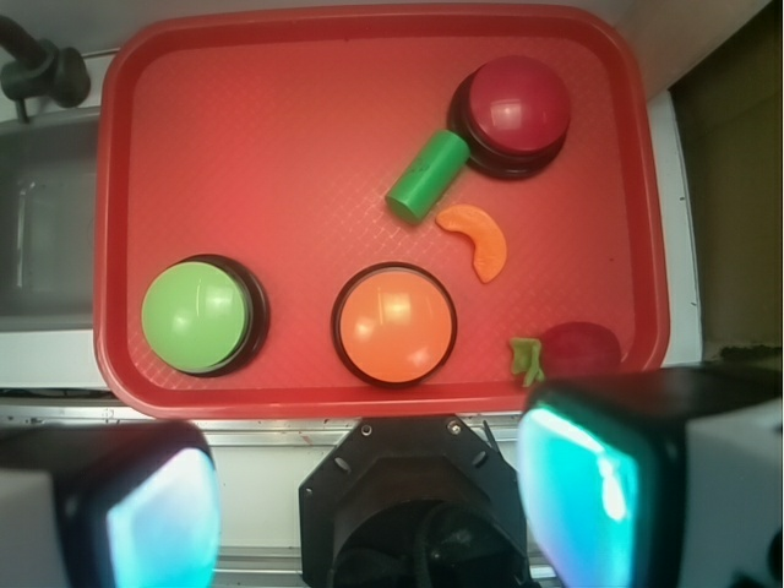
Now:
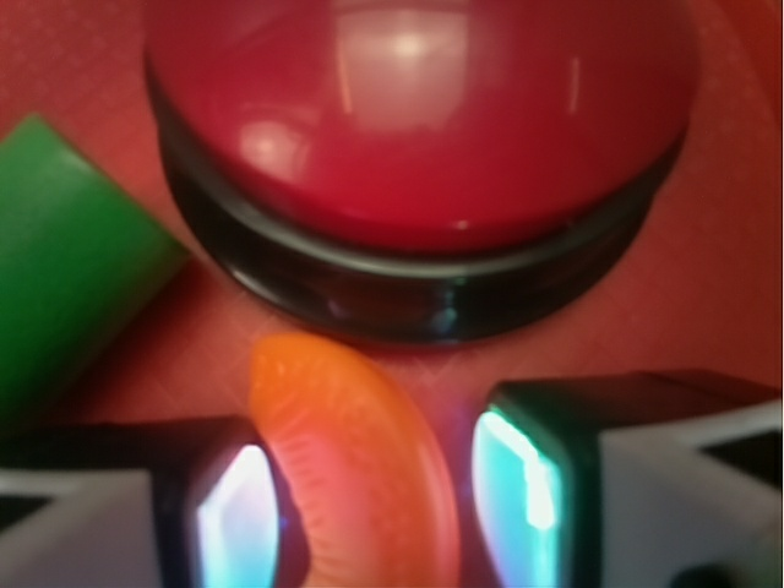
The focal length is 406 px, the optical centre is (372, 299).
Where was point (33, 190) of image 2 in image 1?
[453, 147]
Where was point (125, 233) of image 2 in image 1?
[465, 154]
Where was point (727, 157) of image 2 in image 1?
[594, 125]
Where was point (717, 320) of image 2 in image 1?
[587, 170]
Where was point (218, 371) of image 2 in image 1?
[469, 186]
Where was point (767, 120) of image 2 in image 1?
[612, 110]
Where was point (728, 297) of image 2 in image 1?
[590, 164]
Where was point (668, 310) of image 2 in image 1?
[572, 168]
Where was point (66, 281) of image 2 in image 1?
[456, 163]
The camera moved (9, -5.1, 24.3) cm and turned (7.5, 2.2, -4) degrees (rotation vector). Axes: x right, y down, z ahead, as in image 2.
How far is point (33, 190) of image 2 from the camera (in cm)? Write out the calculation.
Match in image 1: (453, 147)
Lens distortion: too large to triangulate
Depth ≈ 4.4 cm
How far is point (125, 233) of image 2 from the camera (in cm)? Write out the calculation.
Match in image 1: (465, 154)
Lens distortion: too large to triangulate
Depth ≈ 4.9 cm
